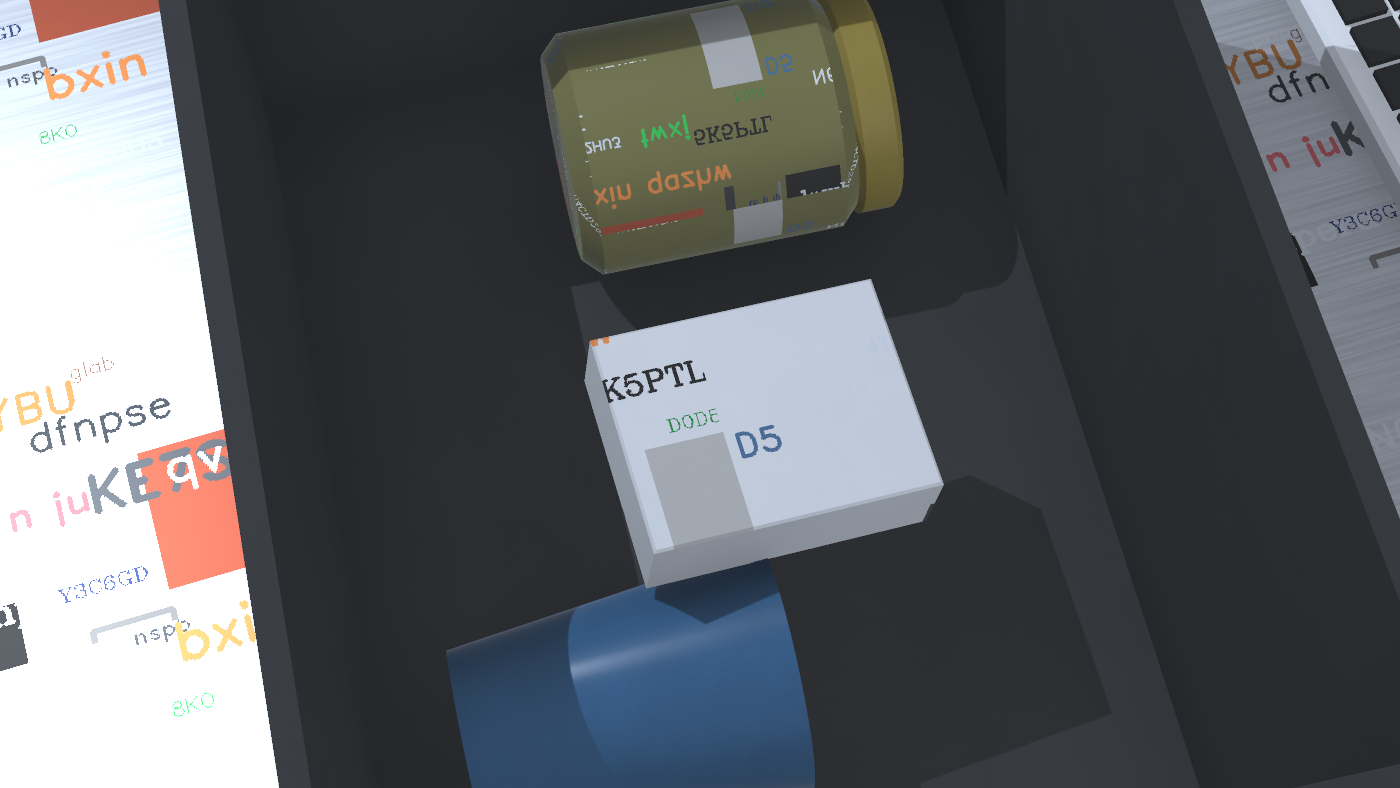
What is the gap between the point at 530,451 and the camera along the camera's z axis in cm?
80.9

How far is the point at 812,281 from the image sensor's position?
2.744ft

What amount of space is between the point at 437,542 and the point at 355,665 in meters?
0.065

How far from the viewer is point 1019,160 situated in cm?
82.1

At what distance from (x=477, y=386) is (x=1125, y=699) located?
236mm

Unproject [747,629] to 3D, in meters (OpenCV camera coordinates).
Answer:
(0.014, 0.068, 0.702)

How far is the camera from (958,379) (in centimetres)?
81.9

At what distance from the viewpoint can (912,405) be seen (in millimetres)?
715

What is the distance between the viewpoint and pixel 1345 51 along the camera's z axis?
86.3 cm

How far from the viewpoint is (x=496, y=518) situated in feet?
2.620

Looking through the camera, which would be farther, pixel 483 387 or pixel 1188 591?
pixel 483 387

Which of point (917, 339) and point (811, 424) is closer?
point (811, 424)

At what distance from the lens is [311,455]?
74.0 cm

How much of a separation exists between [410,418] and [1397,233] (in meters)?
0.345

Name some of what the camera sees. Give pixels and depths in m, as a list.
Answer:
- cup (641, 692): 0.700 m

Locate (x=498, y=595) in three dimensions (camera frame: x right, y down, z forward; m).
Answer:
(-0.065, 0.065, 0.786)

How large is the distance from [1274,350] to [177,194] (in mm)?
418
